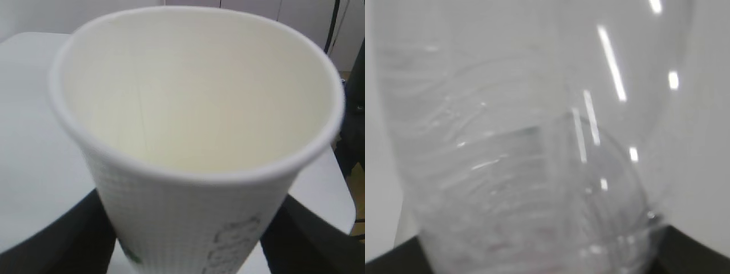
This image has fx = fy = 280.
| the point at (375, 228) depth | 355 millimeters. |
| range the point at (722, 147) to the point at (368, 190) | 439 millimeters. |
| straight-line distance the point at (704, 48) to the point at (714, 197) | 180 millimeters. |
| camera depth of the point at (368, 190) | 363 millimeters. |
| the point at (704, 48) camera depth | 350 millimeters. |
